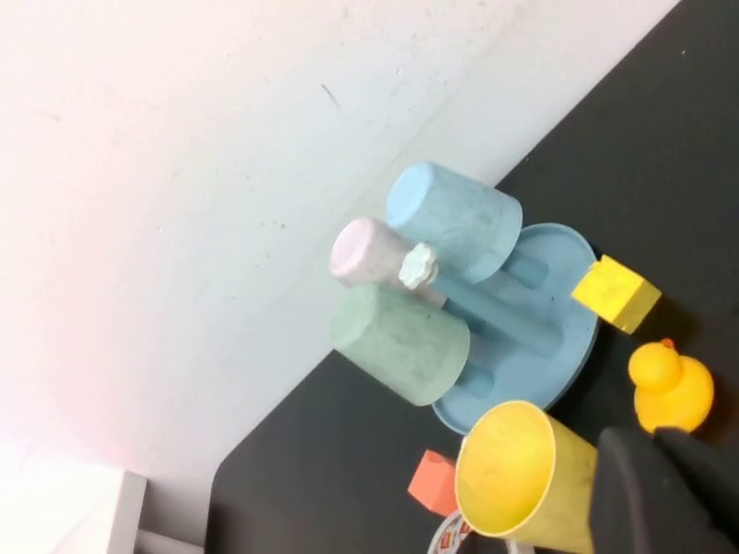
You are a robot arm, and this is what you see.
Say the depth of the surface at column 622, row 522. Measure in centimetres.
9.6 cm.
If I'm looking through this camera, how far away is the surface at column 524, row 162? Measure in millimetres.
549 mm.
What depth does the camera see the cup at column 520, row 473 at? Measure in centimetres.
36.2 cm.
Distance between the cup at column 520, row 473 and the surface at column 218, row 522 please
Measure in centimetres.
45.0 cm.
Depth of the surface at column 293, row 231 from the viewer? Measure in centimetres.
58.9 cm.
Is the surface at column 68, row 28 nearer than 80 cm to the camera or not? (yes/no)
Yes.
